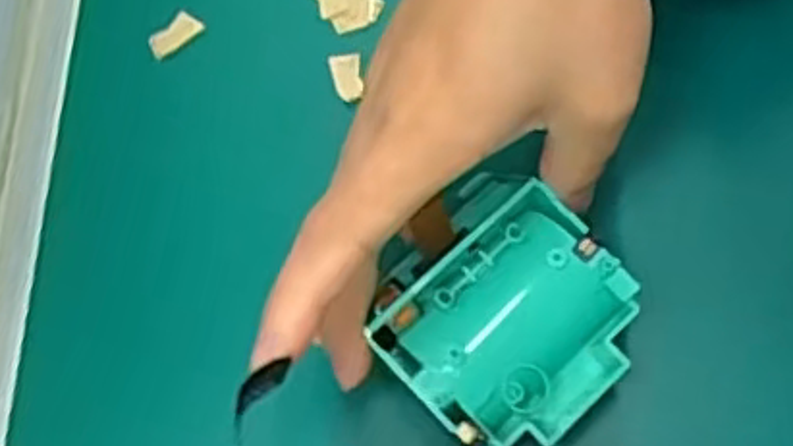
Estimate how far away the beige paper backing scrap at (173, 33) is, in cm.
40.9
